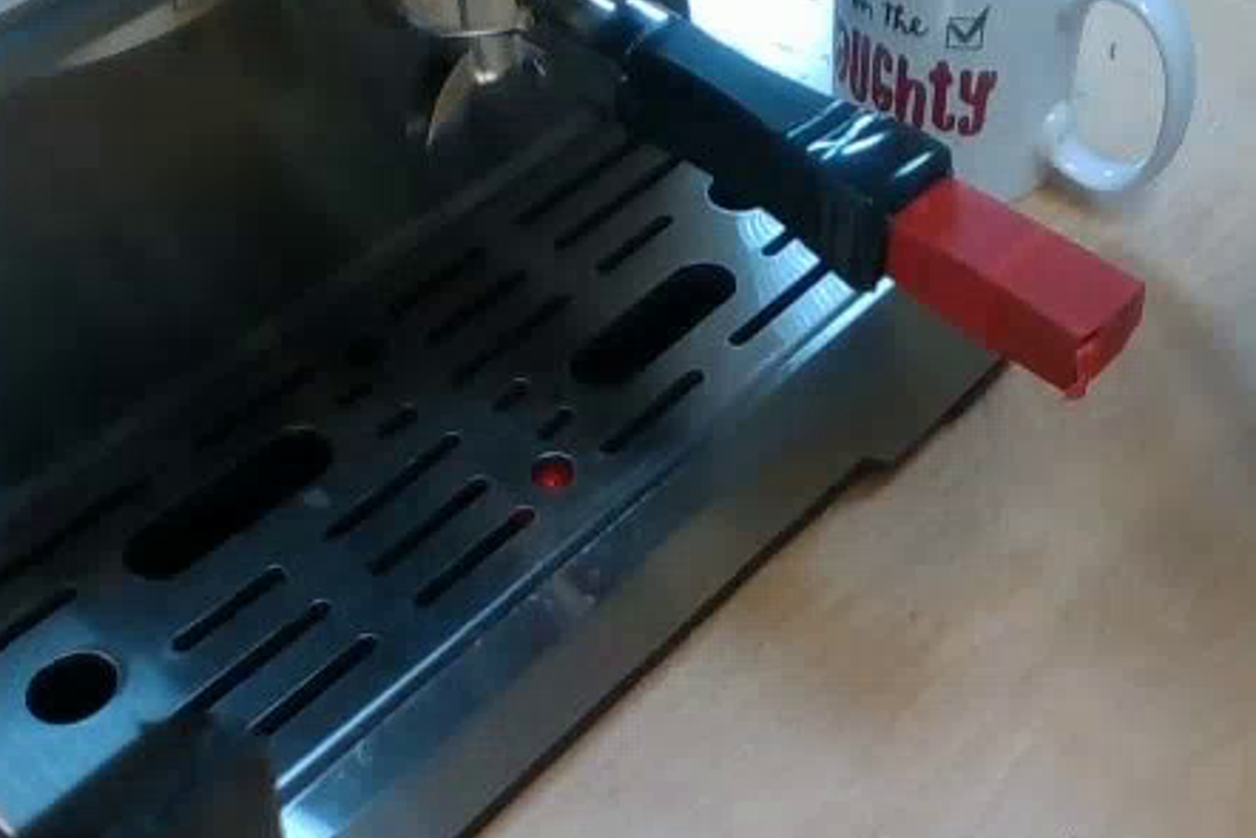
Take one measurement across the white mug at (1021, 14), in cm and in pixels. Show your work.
Physical span ≈ 10.6 cm
Opposite edges: (836, 14), (1180, 14)
Span in the image = 1180 - 836 = 344 px
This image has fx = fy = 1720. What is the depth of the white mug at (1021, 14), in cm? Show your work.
Distance = focal length × physical span / span in the image = 1720 × 10.6 / 344 = 53.0 cm
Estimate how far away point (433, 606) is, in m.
0.390
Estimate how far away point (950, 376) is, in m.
0.482
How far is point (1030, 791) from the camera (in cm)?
42.2
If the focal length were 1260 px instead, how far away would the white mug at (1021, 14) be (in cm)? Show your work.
Distance = focal length × physical span / span in the image = 1260 × 10.6 / 344 = 38.8 cm
